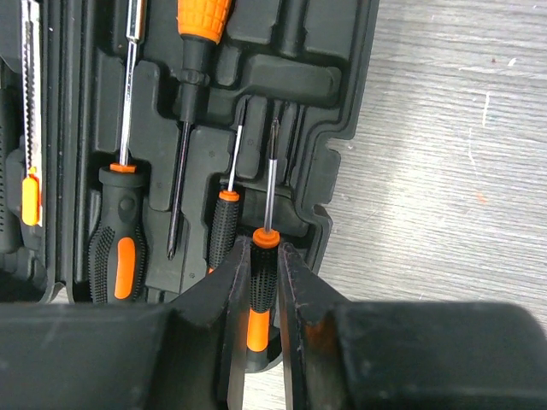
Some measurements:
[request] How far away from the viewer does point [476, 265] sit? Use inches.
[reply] About 7.8 inches from the camera.
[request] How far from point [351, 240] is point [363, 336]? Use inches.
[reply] approx 7.0 inches
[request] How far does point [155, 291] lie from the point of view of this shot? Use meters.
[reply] 0.220 meters or so.
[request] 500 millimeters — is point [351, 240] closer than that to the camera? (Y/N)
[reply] Y.
